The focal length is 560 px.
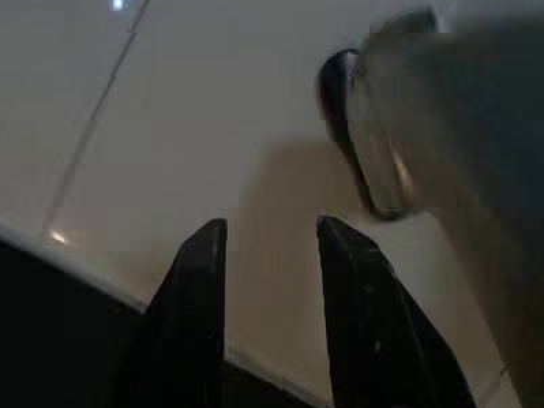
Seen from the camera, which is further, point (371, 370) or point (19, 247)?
point (19, 247)

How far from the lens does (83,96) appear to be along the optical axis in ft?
2.04

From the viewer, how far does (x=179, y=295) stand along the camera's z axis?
8.3 centimetres

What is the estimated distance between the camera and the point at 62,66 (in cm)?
61.6

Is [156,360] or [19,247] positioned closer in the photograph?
[156,360]

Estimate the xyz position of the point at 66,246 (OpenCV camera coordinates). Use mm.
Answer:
(-246, 51, 655)

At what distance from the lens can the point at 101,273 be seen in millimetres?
656

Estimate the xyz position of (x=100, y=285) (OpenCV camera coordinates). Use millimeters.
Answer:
(-206, 98, 660)

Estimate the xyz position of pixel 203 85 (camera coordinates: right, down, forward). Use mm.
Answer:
(-77, -133, 616)

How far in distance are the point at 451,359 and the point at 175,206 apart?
1.919 ft

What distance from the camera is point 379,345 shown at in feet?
0.25

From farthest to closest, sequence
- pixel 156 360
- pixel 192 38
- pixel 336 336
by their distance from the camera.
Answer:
pixel 192 38, pixel 336 336, pixel 156 360

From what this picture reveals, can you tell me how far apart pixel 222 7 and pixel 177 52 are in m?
0.07

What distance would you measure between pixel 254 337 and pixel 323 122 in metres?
0.26

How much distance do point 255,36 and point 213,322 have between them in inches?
21.94

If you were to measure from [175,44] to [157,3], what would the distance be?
0.158 ft

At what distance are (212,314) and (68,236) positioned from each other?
2.024ft

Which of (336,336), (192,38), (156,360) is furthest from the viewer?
(192,38)

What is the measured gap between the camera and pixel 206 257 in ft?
0.30

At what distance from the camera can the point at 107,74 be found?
61.7 centimetres

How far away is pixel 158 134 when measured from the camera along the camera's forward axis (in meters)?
0.63

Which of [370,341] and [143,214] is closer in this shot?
[370,341]

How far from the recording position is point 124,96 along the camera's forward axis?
623 millimetres
